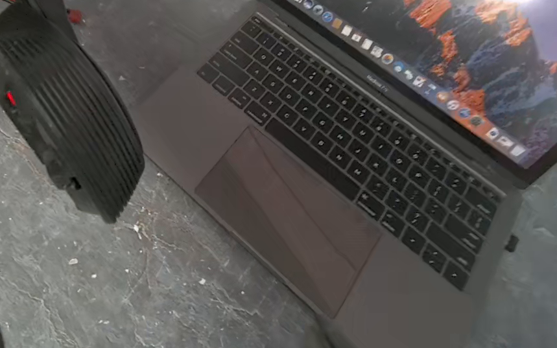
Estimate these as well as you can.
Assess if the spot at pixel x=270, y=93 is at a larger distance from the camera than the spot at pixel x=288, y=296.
Yes.
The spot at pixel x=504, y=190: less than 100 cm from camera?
Yes.
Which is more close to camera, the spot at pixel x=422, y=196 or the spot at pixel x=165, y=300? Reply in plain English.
The nearer one is the spot at pixel x=165, y=300.
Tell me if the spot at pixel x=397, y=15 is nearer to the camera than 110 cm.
Yes.
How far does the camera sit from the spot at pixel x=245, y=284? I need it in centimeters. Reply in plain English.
The depth is 36.4 cm.
